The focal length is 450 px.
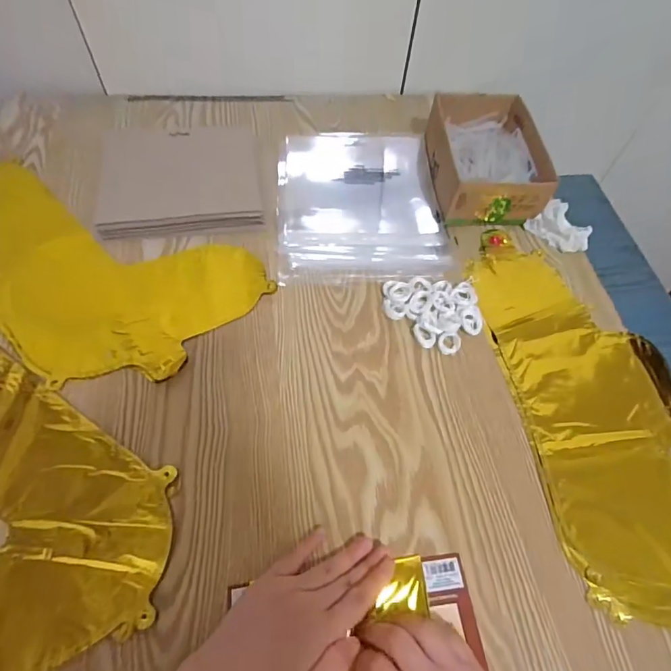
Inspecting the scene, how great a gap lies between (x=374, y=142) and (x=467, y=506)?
508 mm

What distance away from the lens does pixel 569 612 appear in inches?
14.52

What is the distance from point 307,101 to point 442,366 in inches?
19.94

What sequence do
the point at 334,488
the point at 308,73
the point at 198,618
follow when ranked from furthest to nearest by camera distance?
1. the point at 308,73
2. the point at 334,488
3. the point at 198,618

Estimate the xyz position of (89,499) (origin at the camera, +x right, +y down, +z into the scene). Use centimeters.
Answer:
(-21.2, 14.1, 38.9)

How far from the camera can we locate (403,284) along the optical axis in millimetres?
519

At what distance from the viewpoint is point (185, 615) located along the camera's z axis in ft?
1.148

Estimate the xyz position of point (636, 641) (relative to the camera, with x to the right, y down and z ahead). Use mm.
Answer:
(241, 245, 361)

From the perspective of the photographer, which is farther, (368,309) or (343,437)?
(368,309)

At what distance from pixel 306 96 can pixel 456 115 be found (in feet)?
0.829

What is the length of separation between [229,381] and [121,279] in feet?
0.608

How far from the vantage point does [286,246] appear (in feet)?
1.812

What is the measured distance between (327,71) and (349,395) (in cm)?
56.3

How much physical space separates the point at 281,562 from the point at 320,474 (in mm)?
79

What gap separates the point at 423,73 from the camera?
2.454 ft

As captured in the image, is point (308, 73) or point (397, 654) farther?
point (308, 73)

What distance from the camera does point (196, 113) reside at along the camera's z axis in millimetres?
689

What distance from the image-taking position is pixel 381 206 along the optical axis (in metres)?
0.600

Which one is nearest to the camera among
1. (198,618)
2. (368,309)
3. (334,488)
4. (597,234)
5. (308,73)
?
(198,618)

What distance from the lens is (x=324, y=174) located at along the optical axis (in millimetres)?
614

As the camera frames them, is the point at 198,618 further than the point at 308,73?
No

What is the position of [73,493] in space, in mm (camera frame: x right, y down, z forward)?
(-227, 137, 392)

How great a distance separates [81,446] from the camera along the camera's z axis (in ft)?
1.338
